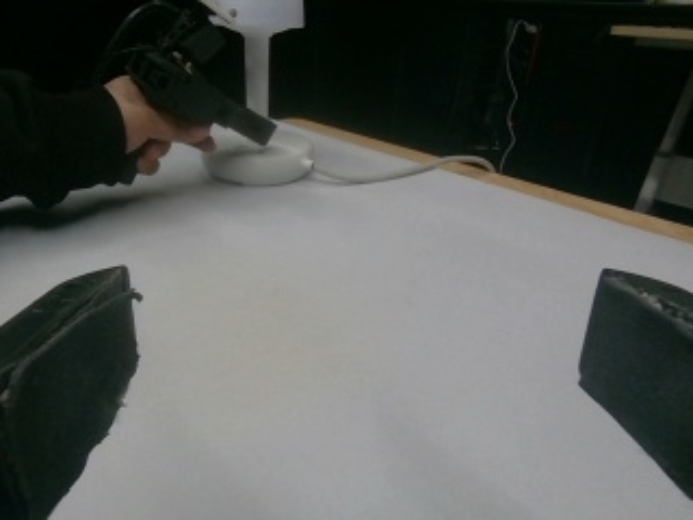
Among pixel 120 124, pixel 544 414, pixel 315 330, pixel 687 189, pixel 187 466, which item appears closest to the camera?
pixel 187 466

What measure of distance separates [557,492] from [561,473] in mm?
11

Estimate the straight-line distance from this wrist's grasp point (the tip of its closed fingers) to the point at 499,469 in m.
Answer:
0.133

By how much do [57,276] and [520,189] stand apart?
429 millimetres

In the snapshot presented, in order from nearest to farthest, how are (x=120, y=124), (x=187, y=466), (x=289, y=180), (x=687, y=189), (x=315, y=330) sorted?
(x=187, y=466) → (x=315, y=330) → (x=120, y=124) → (x=289, y=180) → (x=687, y=189)

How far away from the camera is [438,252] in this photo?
1.191 ft

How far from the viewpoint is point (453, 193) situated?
47.1 cm

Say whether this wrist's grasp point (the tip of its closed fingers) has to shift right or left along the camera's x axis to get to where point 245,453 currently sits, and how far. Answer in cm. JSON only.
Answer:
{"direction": "left", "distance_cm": 4.2}

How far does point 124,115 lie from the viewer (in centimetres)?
34.3

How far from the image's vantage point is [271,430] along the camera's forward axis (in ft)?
0.671

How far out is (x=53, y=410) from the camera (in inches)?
2.45

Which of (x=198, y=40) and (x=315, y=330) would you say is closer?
(x=315, y=330)

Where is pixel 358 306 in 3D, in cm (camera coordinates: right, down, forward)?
(0.7, 2.9, 29.2)

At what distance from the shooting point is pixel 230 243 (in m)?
0.350

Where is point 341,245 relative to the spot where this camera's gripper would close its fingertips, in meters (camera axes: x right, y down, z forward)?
(-0.004, -0.017, 0.249)

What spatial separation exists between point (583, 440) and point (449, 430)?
0.059 meters

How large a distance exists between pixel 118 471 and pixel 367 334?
0.465ft

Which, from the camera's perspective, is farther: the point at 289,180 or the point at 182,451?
the point at 289,180

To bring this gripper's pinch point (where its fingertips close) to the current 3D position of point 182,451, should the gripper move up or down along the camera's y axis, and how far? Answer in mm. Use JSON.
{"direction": "down", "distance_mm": 73}

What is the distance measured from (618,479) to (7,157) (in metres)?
0.382

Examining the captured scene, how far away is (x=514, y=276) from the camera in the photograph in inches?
13.33

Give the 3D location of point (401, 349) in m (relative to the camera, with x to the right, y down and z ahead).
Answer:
(0.030, 0.049, 0.260)

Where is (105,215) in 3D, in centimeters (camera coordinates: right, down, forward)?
(-20.1, -3.7, 37.6)

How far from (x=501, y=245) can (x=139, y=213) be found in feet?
0.972

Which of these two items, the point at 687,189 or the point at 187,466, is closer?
the point at 187,466

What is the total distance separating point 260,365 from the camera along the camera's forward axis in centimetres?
23.9

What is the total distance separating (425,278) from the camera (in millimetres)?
328
